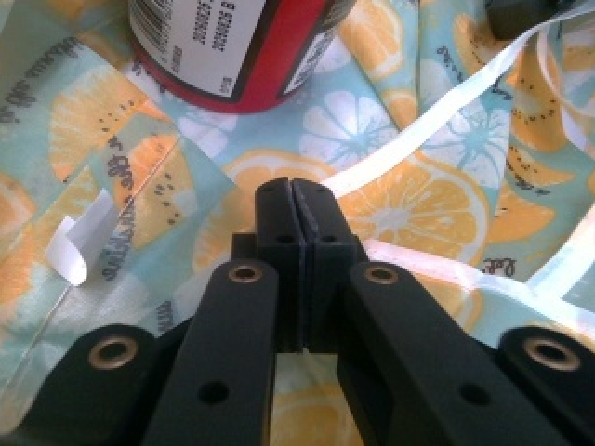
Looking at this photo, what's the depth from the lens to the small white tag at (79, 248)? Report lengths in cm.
8.2 centimetres, roughly.

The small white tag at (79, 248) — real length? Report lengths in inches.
Estimated 0.8 inches.

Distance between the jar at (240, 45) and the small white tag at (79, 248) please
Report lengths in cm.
6.2 centimetres

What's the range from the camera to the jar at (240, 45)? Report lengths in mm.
101 millimetres.

